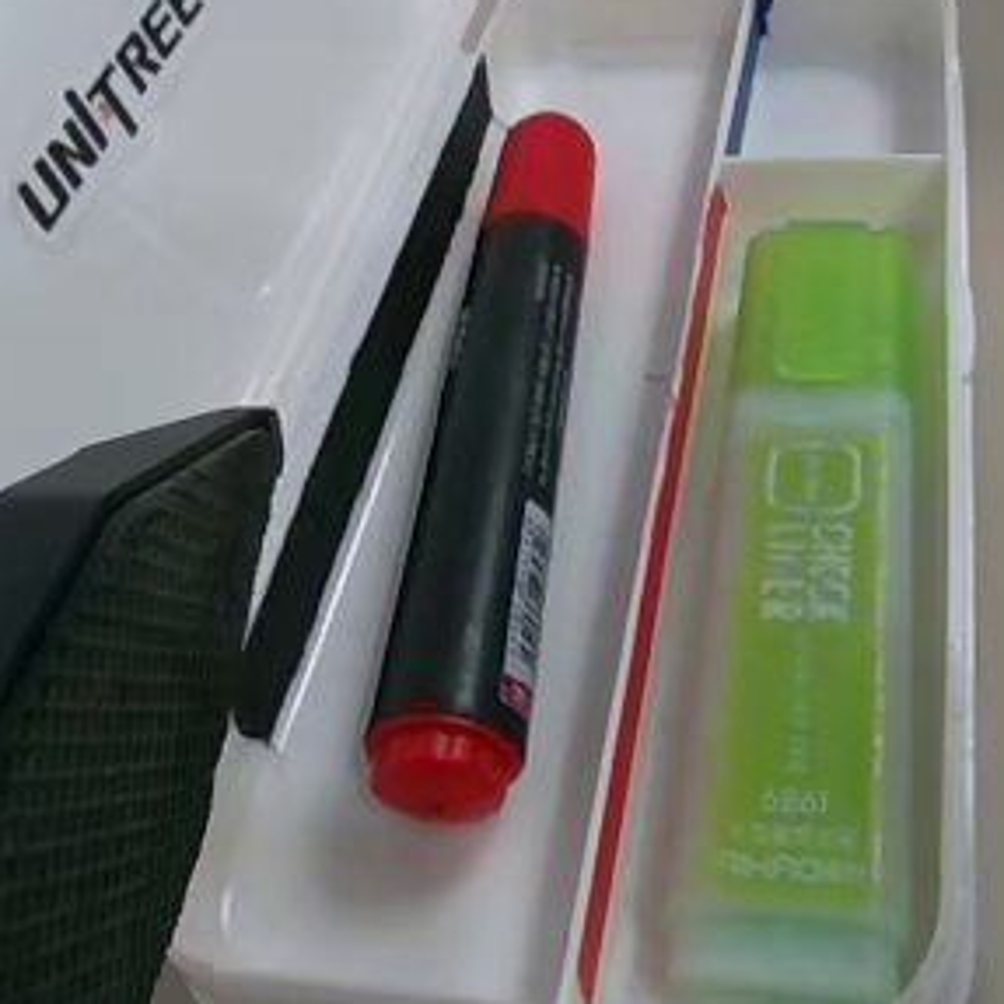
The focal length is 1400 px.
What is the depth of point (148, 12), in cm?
18.3
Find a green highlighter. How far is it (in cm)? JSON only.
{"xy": [809, 585], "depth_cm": 17.5}
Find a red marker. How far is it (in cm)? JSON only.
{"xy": [484, 474], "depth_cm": 18.6}
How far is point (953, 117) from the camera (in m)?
0.240
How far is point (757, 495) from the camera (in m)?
0.186
